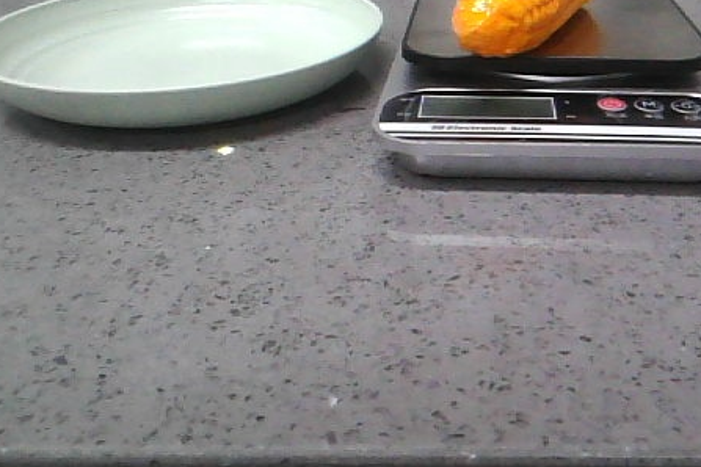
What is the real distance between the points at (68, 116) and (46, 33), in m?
0.14
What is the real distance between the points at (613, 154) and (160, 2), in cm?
32.4
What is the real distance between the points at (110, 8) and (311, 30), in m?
0.12
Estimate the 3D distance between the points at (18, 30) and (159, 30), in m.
0.08
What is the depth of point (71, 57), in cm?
42.4
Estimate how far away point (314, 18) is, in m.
0.47
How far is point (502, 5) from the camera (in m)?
0.30
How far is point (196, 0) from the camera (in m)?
0.48
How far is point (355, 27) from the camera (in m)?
0.44
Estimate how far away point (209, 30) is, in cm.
47.3
